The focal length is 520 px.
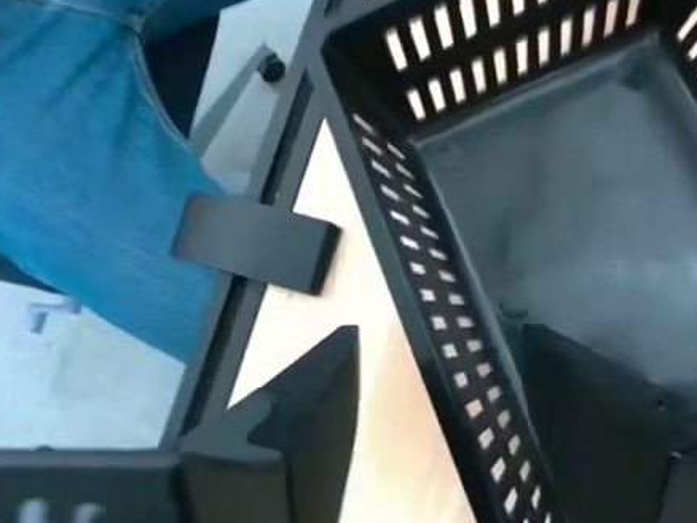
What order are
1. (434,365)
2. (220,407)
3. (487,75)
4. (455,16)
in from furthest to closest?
(220,407) → (487,75) → (455,16) → (434,365)

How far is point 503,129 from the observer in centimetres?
16.5

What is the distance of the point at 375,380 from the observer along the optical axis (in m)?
0.164

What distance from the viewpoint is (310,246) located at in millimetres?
173

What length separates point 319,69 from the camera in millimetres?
120

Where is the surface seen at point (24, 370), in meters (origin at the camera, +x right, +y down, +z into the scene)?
(-0.625, 0.212, 1.050)

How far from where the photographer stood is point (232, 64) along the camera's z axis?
1.100 metres

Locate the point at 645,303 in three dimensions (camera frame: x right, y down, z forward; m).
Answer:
(0.086, 0.012, 0.142)

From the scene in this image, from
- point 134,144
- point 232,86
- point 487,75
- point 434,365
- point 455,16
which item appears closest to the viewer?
point 434,365

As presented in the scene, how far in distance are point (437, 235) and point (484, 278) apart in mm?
21

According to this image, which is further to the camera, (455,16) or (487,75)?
(487,75)

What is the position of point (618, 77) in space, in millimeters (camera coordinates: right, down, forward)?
(86, -59, 156)

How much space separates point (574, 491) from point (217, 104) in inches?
43.15

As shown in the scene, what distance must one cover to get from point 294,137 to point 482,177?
0.237 feet

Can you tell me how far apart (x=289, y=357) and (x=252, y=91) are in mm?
1014

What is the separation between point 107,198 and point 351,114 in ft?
1.130

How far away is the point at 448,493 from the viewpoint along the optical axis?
151 millimetres

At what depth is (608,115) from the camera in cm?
15.5

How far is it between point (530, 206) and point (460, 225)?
0.074ft

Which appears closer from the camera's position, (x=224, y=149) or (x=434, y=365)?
(x=434, y=365)

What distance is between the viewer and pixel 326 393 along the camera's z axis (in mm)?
75

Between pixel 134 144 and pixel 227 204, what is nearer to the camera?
pixel 227 204

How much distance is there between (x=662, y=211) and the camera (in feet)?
0.476
